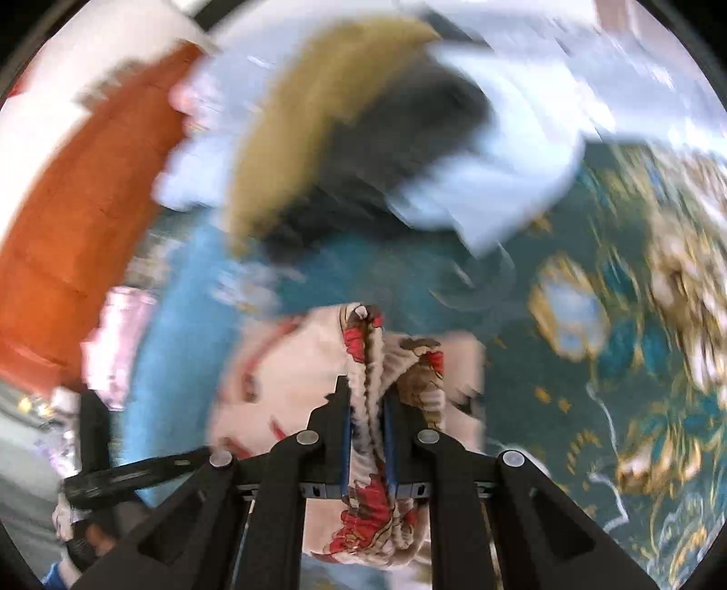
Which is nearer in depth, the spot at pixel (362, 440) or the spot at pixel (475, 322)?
the spot at pixel (362, 440)
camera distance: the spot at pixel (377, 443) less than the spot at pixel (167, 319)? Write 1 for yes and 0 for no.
1
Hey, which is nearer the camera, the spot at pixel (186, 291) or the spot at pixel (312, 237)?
the spot at pixel (312, 237)
